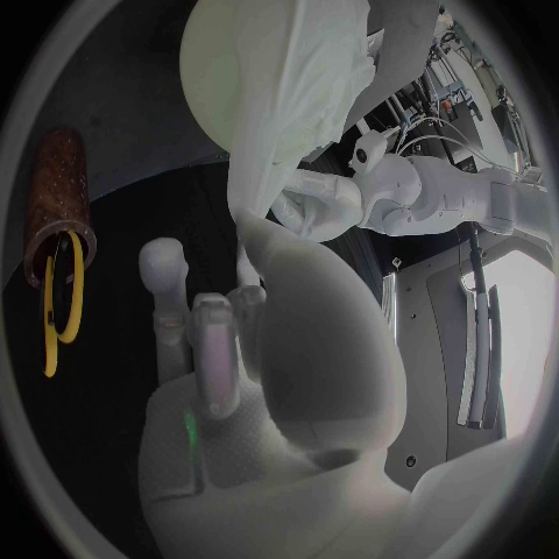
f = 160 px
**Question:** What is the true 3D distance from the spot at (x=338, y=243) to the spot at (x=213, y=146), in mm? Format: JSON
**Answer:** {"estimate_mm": 1308}

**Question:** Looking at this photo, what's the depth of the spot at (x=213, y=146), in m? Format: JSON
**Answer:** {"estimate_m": 0.240}

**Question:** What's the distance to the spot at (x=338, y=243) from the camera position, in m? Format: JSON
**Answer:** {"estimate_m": 1.349}

